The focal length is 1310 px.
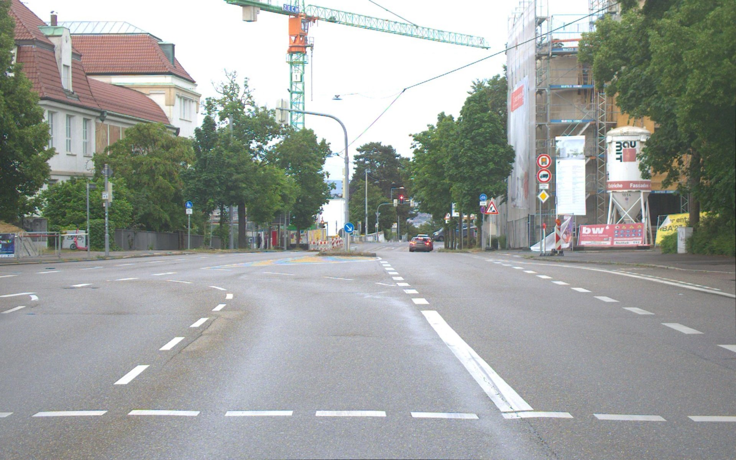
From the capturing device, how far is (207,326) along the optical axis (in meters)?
17.6

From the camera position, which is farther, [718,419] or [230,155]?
[230,155]

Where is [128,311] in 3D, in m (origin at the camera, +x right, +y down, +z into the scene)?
(-3.69, 1.34, 20.49)

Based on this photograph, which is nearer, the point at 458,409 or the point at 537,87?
the point at 458,409

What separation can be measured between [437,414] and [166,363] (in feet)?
13.2

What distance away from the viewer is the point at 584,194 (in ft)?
237

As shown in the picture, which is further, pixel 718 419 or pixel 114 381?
pixel 114 381

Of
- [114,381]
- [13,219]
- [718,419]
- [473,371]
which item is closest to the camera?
[718,419]

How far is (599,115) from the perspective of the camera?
250ft

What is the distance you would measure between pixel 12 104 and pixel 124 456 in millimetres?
52245

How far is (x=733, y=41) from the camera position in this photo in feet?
130

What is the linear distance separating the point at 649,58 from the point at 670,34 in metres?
7.43

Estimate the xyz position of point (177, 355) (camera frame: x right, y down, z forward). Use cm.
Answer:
(-200, 137, 1398)

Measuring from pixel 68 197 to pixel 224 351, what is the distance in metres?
55.7

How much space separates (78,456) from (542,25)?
71430 millimetres

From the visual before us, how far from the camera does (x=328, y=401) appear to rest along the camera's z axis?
34.9 ft

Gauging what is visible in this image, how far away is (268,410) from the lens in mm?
10074

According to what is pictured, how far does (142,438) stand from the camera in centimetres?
876

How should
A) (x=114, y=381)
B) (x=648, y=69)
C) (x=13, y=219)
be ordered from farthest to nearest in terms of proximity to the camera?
(x=13, y=219), (x=648, y=69), (x=114, y=381)

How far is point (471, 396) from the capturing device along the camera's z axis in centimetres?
1102

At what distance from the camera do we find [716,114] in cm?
3852

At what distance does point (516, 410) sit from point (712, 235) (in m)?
40.6

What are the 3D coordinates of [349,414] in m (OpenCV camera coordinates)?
(-0.12, 1.41, 9.89)
